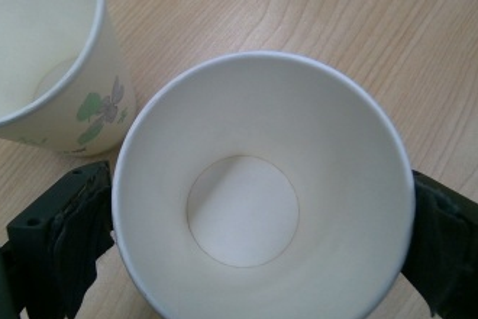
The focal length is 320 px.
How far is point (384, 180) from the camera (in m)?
0.079
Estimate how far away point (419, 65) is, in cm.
16.5
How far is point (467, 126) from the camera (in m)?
0.159
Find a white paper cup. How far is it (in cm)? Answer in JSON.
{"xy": [264, 184], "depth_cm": 15.3}
